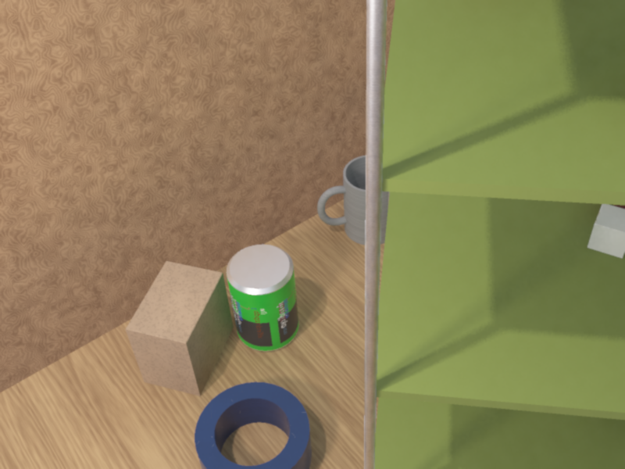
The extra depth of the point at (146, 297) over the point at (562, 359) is 9.0 in.
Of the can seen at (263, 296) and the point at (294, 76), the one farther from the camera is the point at (294, 76).
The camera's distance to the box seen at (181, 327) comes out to 31.3 in.
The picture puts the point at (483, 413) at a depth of 31.8 in.
